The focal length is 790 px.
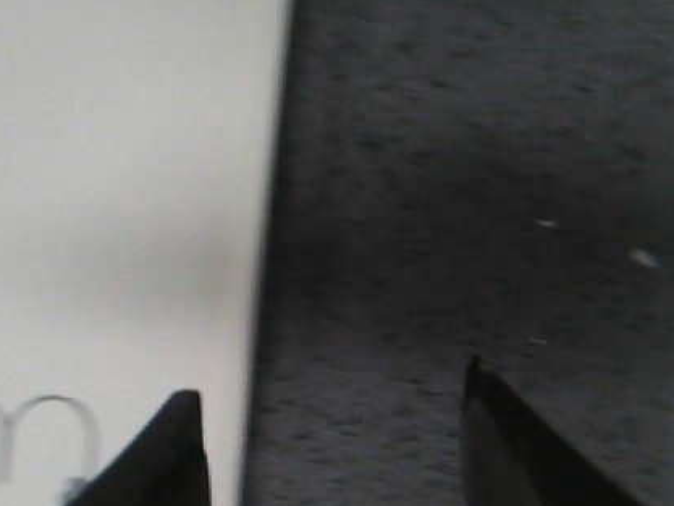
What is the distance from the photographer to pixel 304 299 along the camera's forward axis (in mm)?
221

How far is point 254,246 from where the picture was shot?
20.7 centimetres

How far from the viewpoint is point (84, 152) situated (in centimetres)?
21.0

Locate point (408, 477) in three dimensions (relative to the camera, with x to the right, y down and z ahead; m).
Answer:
(0.020, 0.063, 0.227)

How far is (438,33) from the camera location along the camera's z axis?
219 millimetres

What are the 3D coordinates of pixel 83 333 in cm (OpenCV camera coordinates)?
(-6.8, 2.2, 21.4)

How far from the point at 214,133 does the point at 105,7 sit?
0.043m

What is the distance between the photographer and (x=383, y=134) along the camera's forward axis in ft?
0.721

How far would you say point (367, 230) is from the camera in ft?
0.725

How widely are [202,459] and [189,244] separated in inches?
4.50

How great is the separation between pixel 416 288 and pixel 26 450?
4.47 inches

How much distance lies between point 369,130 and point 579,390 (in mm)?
95

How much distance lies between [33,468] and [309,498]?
0.075 meters

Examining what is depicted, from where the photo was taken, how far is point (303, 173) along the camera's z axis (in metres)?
0.218

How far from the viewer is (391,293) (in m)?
0.223

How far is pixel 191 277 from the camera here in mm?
215

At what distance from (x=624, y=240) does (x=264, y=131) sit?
0.107 metres

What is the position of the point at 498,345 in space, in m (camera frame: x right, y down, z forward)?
(0.046, 0.026, 0.227)
